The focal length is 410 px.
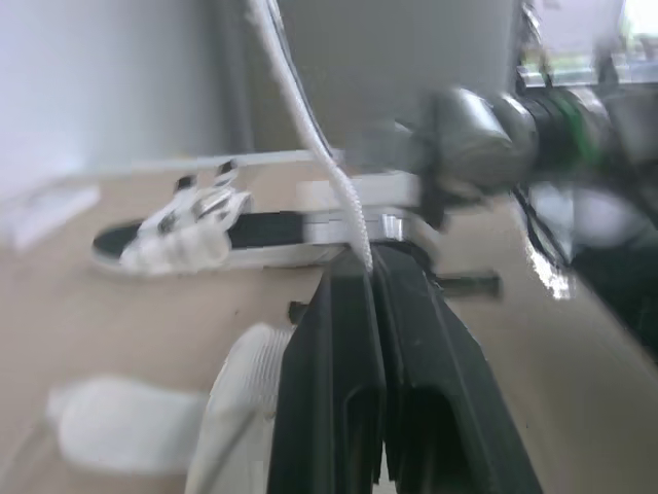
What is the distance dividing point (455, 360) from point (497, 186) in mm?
248

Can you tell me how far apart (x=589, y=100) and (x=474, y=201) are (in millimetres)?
100

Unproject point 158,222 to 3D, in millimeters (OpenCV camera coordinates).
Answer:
(-168, -19, 393)

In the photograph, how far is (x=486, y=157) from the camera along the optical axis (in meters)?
0.26

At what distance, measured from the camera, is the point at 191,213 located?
39.3cm

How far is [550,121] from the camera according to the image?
0.27 m

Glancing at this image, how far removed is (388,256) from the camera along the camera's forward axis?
0.08m

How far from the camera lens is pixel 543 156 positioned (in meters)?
0.27

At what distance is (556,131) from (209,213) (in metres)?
0.30

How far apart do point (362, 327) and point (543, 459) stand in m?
0.20

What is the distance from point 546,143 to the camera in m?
0.27

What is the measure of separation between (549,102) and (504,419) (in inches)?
10.88

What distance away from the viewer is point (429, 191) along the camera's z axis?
0.929ft

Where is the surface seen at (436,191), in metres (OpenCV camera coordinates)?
(0.073, -0.035, 0.282)

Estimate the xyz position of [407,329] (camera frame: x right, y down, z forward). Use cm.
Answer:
(1.2, 1.4, 6.3)

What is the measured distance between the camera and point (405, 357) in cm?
6.0

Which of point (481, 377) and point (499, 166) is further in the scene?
point (499, 166)

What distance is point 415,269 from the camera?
76mm
